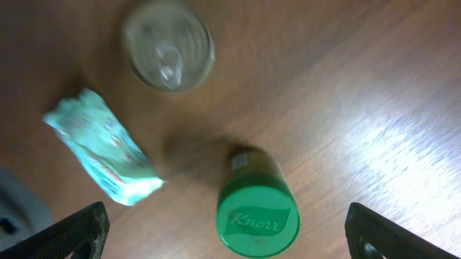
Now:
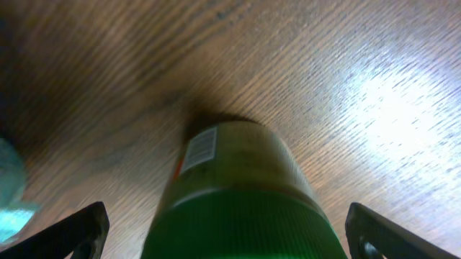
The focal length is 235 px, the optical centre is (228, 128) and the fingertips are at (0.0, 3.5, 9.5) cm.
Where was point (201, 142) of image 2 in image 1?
[239, 159]
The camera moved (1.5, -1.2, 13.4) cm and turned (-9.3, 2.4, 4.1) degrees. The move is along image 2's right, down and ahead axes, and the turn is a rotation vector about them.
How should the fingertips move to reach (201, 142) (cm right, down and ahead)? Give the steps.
Match in image 1: (239, 159)
Lens distortion: small
Without the rotation = (239, 159) rotated by (9.3, -2.4, -4.1) degrees = (230, 120)
Disparity in x = 230 - 201 = 29 px
Pixels from centre = 230 - 228 = 2 px
Depth = (focal length * move right - pixels from centre * move ahead) / disparity = (235 * 1.5 - 2 * 13.4) / 29 = (352.5 - 26.8) / 29 = 325.7 / 29 = 11.2 cm
Right of the camera = (x - centre x) * depth / focal length = (201 - 228) * 11.2 / 235 = -1.3 cm
Down from the camera = (y - centre y) * depth / focal length = (142 - 128) * 11.2 / 235 = 0.7 cm
From the fingertips = (right, down, depth) - fingertips = (-1.3, 0.7, 11.2) - (0.0, 3.5, 9.5) = (-1.3, -2.8, 1.7) cm
Between the fingers? no
